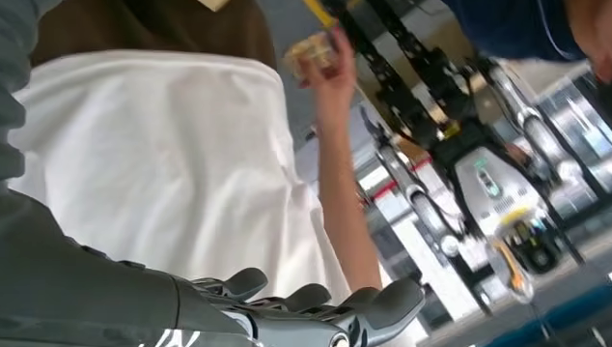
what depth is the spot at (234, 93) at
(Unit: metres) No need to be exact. about 0.47 m
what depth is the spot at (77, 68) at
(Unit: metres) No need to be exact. about 0.36 m
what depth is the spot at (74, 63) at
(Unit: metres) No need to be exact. about 0.36 m
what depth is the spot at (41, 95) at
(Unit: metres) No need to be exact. about 0.34 m
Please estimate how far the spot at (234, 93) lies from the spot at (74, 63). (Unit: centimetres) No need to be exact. about 16 cm
